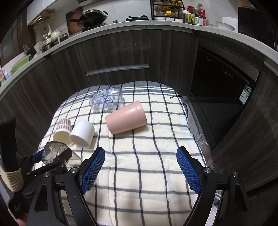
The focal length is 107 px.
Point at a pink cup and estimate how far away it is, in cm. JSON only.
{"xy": [126, 117], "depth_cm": 27.8}
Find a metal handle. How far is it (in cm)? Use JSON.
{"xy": [117, 69], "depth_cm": 83.5}
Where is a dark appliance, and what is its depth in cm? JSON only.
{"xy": [224, 78], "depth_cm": 40.8}
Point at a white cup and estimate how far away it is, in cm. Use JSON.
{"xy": [82, 134], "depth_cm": 24.9}
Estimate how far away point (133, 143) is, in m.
0.290
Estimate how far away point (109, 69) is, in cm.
83.5
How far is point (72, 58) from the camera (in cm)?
70.6
